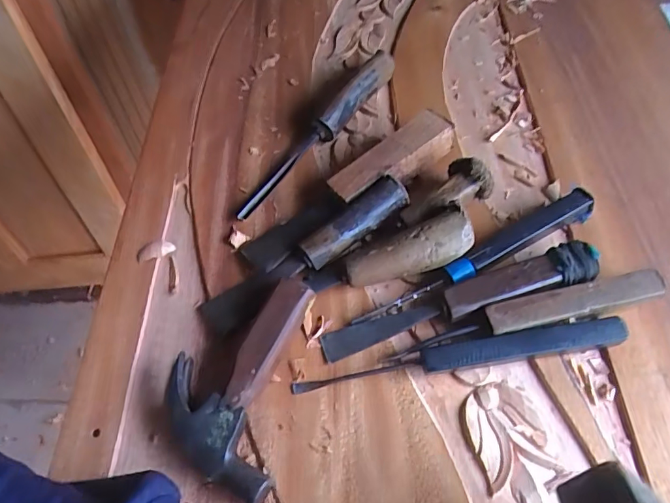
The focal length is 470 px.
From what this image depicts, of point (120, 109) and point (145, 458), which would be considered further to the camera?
point (120, 109)

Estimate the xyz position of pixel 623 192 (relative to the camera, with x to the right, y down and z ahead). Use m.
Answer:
(0.255, -0.052, 0.417)

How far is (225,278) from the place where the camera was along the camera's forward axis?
16.08 inches

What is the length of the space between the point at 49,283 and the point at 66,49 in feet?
2.291

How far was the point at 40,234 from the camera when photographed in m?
1.243

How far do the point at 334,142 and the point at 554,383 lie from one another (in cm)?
29.5

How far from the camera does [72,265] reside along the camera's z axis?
4.350ft

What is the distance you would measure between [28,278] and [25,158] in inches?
17.04

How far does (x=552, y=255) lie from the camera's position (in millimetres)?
374

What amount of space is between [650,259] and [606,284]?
0.221 ft

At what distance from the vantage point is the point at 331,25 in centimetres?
57.5

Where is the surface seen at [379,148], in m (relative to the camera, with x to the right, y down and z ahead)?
(0.040, -0.093, 0.427)

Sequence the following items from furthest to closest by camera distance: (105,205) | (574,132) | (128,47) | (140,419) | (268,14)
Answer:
(105,205) → (128,47) → (268,14) → (574,132) → (140,419)

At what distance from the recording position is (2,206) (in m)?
1.164

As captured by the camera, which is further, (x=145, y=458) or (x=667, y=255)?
(x=667, y=255)

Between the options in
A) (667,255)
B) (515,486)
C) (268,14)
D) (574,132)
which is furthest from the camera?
(268,14)

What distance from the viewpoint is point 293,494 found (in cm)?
31.9

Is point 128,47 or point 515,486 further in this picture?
point 128,47

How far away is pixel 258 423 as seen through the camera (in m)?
0.346

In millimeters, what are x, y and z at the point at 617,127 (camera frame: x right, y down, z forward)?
(273, -119, 456)

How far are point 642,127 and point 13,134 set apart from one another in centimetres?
115.3

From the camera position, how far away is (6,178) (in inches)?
43.71

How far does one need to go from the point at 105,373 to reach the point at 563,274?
1.197 feet
